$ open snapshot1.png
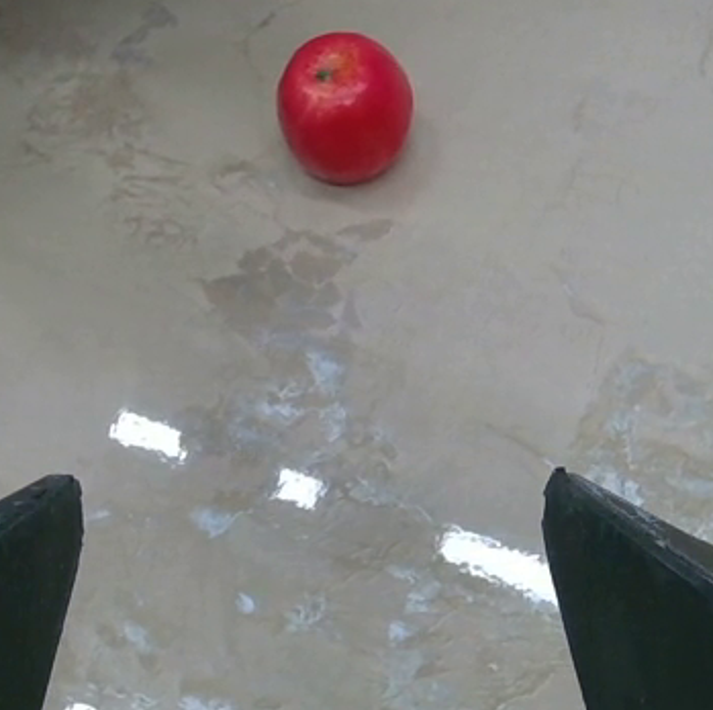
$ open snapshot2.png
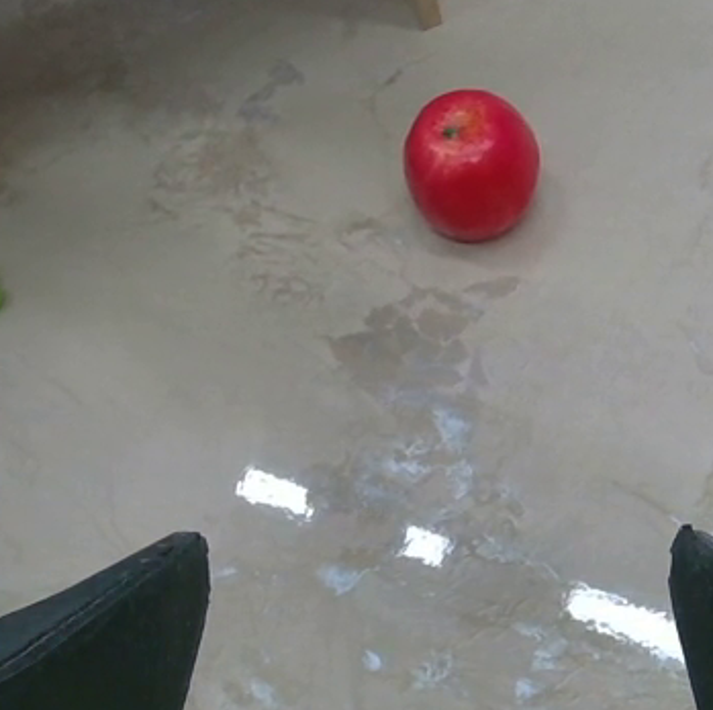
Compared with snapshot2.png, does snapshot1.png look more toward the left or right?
right

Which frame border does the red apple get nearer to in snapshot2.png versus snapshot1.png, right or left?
right

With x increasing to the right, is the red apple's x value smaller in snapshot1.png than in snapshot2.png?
yes

